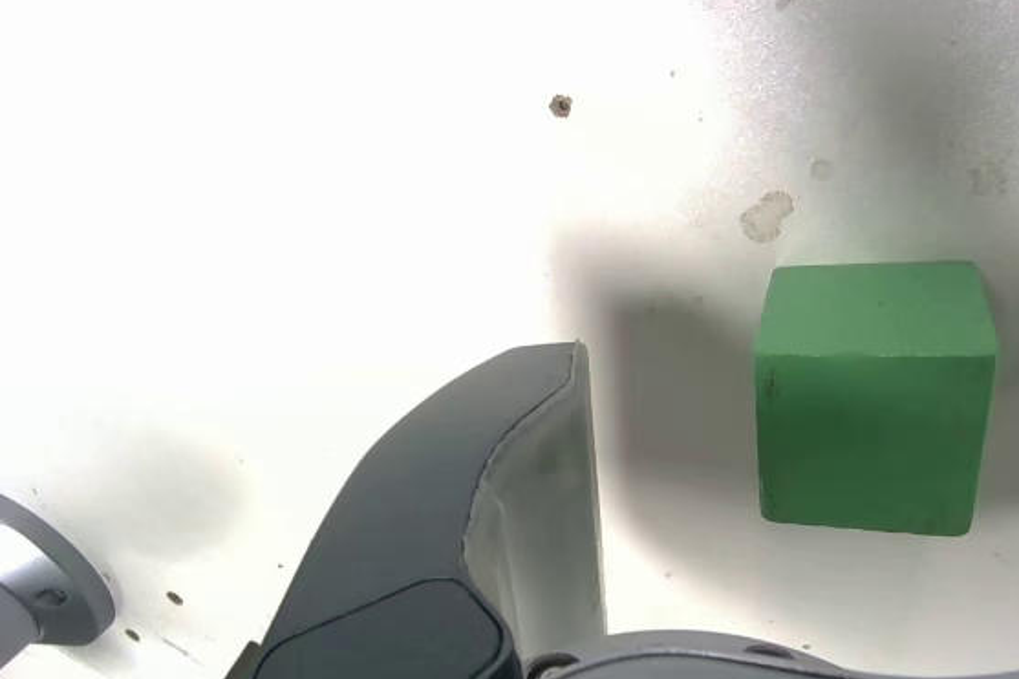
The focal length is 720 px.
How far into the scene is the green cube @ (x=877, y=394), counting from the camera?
12.5 centimeters

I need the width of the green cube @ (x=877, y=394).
3.9 centimeters

